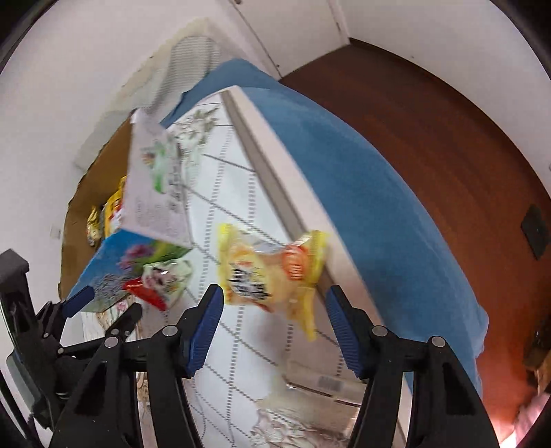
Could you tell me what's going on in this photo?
Black gripper fingers are held over a patterned, blue-edged fabric surface with a shiny yellow packet, an open box and a few other items on it.
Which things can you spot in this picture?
I can spot a shiny yellow packet, an open box with things inside, a small red, white and green packet, patterned fabric, blue fabric, a pale boxy object and black gripper fingers.
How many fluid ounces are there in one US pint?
16 US fluid ounces
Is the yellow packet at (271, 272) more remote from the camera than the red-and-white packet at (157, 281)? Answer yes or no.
No.
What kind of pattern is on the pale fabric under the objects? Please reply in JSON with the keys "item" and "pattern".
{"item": "pale fabric", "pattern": "printed floral-style motifs and dotted lines"}
